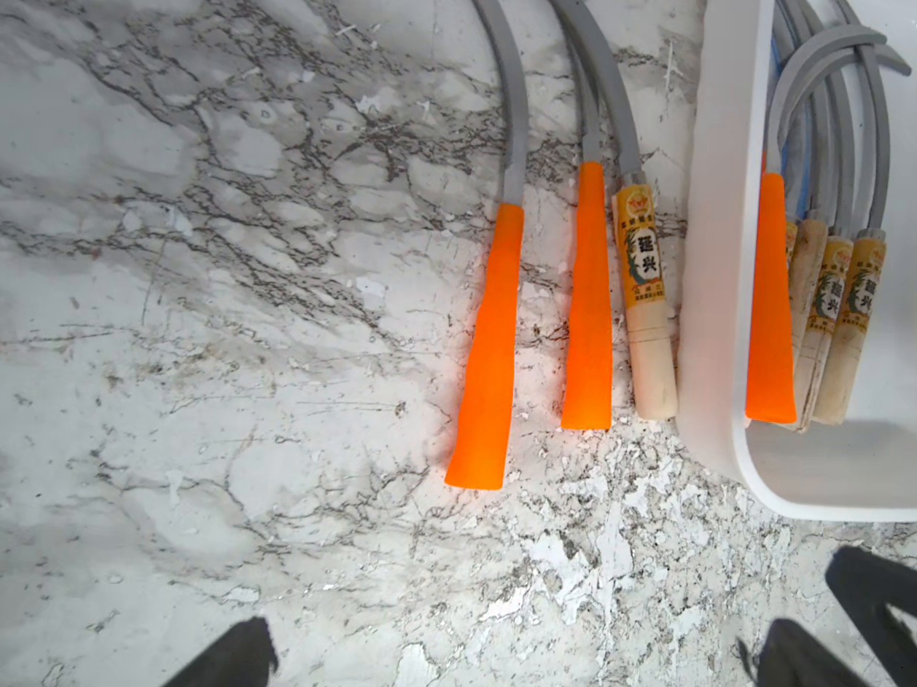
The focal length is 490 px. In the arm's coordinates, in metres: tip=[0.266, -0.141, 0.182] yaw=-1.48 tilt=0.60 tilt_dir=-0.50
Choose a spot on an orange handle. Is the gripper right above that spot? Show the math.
Orange handle: at (485, 415)
Where the gripper would land: (386, 474)
Gap right in the picture ≈ 0.048 m
Gap up in the picture ≈ 0.029 m
Picture right, in the arm's axes = (cos(yaw), sin(yaw)) = (cos(-1.48), sin(-1.48)) = (0.091, -0.996)
Picture up, in the arm's axes = (-sin(yaw), cos(yaw)) = (0.996, 0.091)
Move = gap right · picture right + gap up · picture up = 0.048 · (0.091, -0.996) + 0.029 · (0.996, 0.091) = (0.033, -0.045) m
Goal = tip + move = (0.266, -0.141) + (0.033, -0.045) = (0.299, -0.186) m
Distance to move = √(0.033² + (-0.045)²) = 0.056 m
Lined up (within 0.02 m)? 0.056 ≥ 0.02, so no
